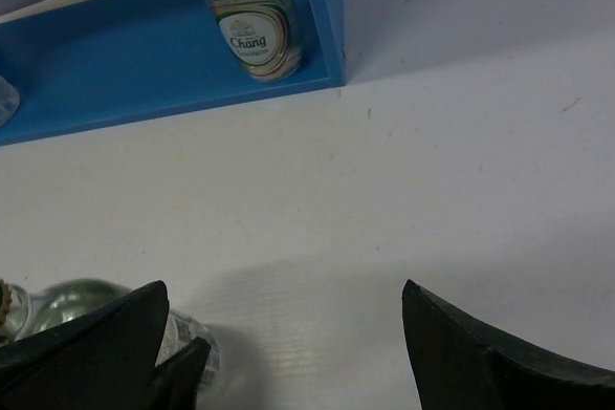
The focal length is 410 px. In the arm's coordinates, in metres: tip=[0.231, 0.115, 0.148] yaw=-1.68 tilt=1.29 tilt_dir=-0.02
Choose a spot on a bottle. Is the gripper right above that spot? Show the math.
Bottle: pixel (260, 27)
Going straight down, the gripper lands at: (352, 351)
Error right in the image ≈ -0.048 m
Error up in the image ≈ 0.233 m
Image right, in the arm's axes = (cos(yaw), sin(yaw)) = (cos(-1.68), sin(-1.68)) = (-0.109, -0.994)
Image up, in the arm's axes = (-sin(yaw), cos(yaw)) = (0.994, -0.109)
Move = error right * image right + error up * image up = -0.048 * (-0.109, -0.994) + 0.233 * (0.994, -0.109) = (0.237, 0.022) m
Target = tip + move = (0.231, 0.115) + (0.237, 0.022) = (0.468, 0.137) m
Distance to move = sqrt(0.237^2 + 0.022^2) = 0.238 m
Lined up (within 0.02 m)? 0.238 >= 0.02, so no
